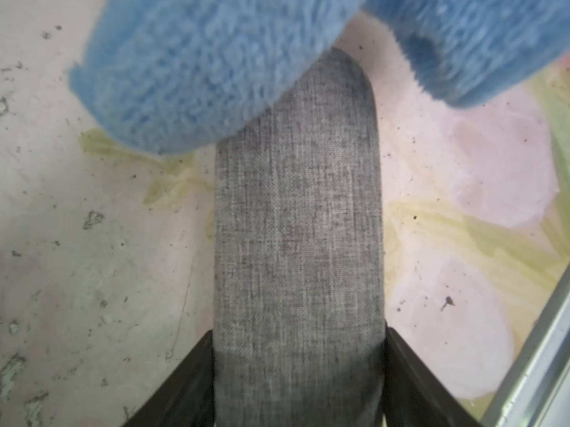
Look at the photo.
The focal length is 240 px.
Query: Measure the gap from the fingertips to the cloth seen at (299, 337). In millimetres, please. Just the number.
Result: 19
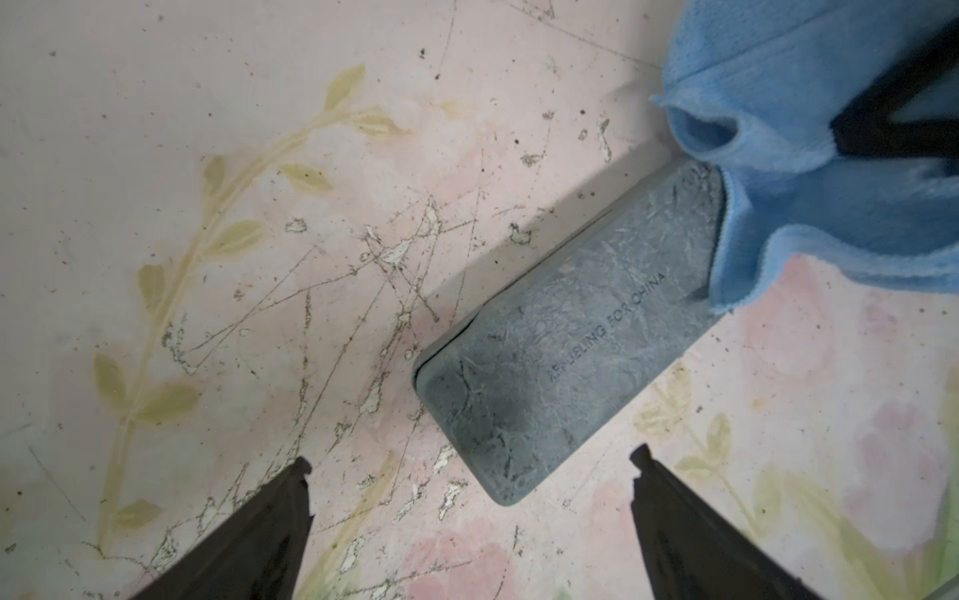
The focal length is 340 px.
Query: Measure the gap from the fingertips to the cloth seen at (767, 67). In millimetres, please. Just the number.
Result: 207
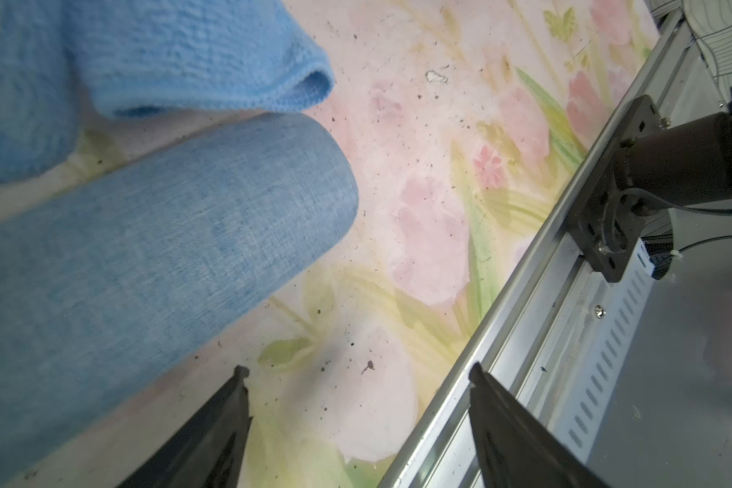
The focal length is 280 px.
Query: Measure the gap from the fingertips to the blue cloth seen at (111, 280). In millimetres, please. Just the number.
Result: 88
